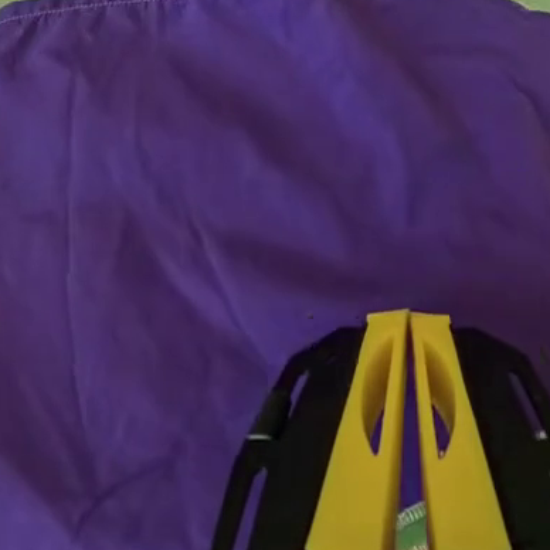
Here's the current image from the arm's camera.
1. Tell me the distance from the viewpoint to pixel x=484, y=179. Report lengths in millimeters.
It's 272 millimeters away.
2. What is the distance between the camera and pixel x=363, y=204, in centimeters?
About 25.8 centimeters from the camera.
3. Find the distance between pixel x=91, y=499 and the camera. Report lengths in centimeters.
Pixel x=91, y=499 sits about 19.7 centimeters away.
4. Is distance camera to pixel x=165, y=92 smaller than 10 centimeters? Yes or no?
no
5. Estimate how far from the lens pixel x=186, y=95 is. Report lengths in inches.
11.0 inches or so.
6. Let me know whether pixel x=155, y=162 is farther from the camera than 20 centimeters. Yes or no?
yes
